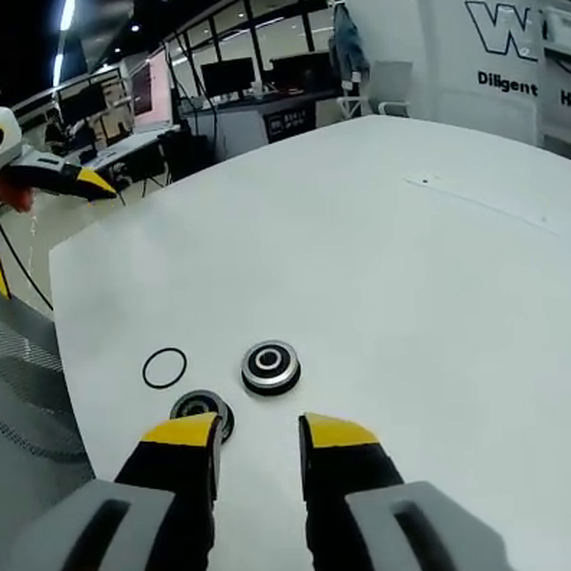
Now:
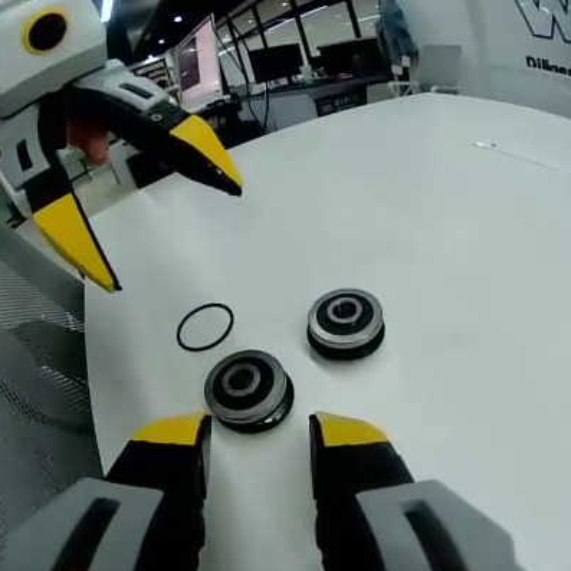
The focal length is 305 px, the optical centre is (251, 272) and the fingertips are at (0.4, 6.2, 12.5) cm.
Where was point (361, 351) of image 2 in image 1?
[283, 389]
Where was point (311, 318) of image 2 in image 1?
[244, 365]
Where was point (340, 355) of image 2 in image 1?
[267, 393]
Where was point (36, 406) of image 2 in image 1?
[26, 438]
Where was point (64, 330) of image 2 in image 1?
[41, 369]
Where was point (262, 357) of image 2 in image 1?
[210, 395]
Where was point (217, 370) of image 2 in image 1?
[177, 406]
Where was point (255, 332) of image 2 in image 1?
[204, 373]
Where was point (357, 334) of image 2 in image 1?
[278, 377]
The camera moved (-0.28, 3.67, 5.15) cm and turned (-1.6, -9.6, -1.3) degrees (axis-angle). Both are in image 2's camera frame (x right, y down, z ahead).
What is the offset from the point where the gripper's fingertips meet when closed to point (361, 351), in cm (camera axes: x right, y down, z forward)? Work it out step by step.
Same point in image 1: (283, 389)
Lens distortion: too large to triangulate
Estimated depth: about 14.6 cm
Right of the camera: about 5.7 cm
Down from the camera: about 4.1 cm
Offset = (right, down, depth) - fingertips = (5.7, 4.1, 14.6) - (0.4, 6.2, 12.5) = (5.3, -2.1, 2.1) cm
Would closing now pinch that exact spot? no
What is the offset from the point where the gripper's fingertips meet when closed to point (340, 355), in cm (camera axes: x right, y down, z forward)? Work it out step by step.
Same point in image 1: (267, 393)
Lens distortion: too large to triangulate
Estimated depth: about 14.9 cm
Right of the camera: about 4.6 cm
Down from the camera: about 4.3 cm
Offset = (right, down, depth) - fingertips = (4.6, 4.3, 14.9) - (0.4, 6.2, 12.5) = (4.2, -1.9, 2.4) cm
Would closing now pinch that exact spot? no
